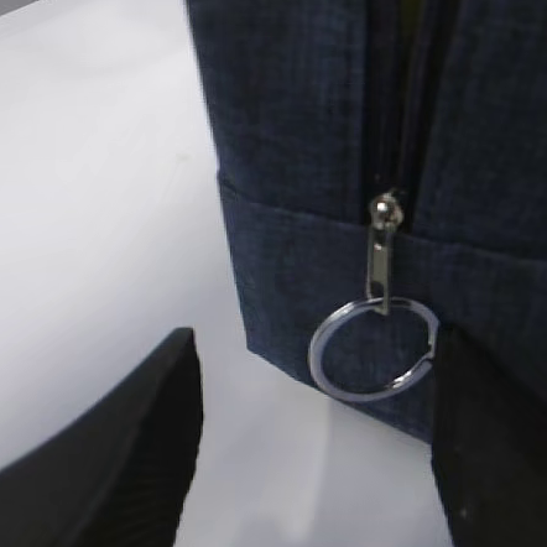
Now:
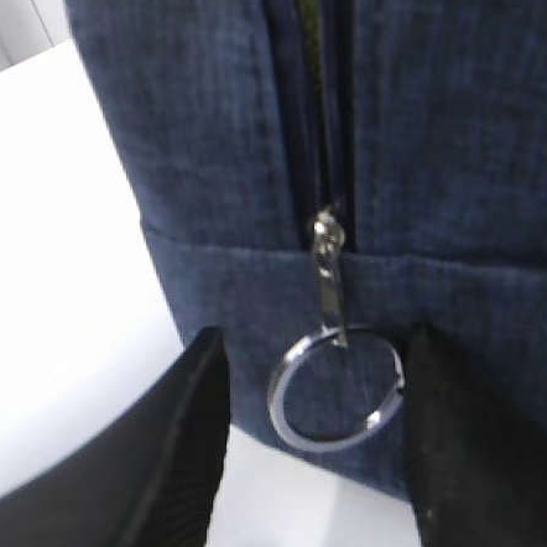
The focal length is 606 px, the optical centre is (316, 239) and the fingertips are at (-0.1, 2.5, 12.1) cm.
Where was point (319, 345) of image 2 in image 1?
[362, 309]
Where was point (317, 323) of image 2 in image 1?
[364, 290]
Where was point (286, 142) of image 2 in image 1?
[365, 123]
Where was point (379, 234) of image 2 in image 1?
[436, 221]
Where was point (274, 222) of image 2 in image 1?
[340, 194]
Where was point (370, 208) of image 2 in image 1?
[432, 197]
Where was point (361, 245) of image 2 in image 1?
[417, 229]
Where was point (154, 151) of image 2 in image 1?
[242, 118]
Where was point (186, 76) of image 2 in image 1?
[282, 54]
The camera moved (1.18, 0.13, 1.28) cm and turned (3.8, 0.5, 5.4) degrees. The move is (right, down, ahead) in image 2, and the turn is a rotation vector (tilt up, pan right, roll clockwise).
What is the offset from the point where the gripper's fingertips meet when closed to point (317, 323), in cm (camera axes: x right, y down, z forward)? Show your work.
Match in image 1: (364, 290)
Lens distortion: small
With the camera's turn undone = (364, 290) rotated by (-3.8, -0.5, -5.4) degrees = (366, 326)
Disparity in x = 366 − 317 = 49 px
Pixels from centre = 366 − 316 = 50 px
Depth = (focal length × move right − pixels from centre × move ahead) / disparity = (606 × 1.18 − 50 × 1.28) / 49 = (715.08 − 64) / 49 = 651.08 / 49 = 13.3 cm
Right of the camera = (x − centre x) × depth / focal length = (317 − 316) × 13.3 / 606 = 0.0 cm
Down from the camera = (y − centre y) × depth / focal length = (323 − 239) × 13.3 / 606 = 1.8 cm
From the fingertips = (right, down, depth) − fingertips = (0.0, 1.8, 13.3) − (-0.1, 2.5, 12.1) = (0.1, -0.7, 1.2) cm
Between the fingers? maybe
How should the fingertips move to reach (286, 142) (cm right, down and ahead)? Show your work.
Match in image 1: (365, 123)
Lens distortion: small
With the camera's turn undone = (365, 123) rotated by (-3.8, -0.5, -5.4) degrees = (350, 160)
Disparity in x = 350 − 286 = 64 px
Pixels from centre = 350 − 316 = 34 px
Depth = (focal length × move right − pixels from centre × move ahead) / disparity = (606 × 1.18 − 34 × 1.28) / 64 = (715.08 − 43.52) / 64 = 671.56 / 64 = 10.5 cm
Right of the camera = (x − centre x) × depth / focal length = (286 − 316) × 10.5 / 606 = -0.5 cm
Down from the camera = (y − centre y) × depth / focal length = (142 − 239) × 10.5 / 606 = -1.7 cm
From the fingertips = (right, down, depth) − fingertips = (-0.5, -1.7, 10.5) − (-0.1, 2.5, 12.1) = (-0.4, -4.2, -1.6) cm
Between the fingers? no
